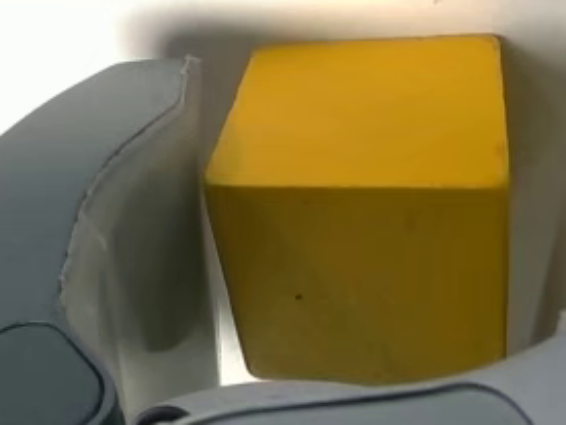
the yellow cube located at (374,214) / the spot at (335,167) distance	8 mm.
more distant: the yellow cube located at (374,214) or the spot at (314,70)	The spot at (314,70).
distance camera to the spot at (335,167)	108 mm.
further back: the spot at (456,269) or the spot at (517,387)	The spot at (456,269).
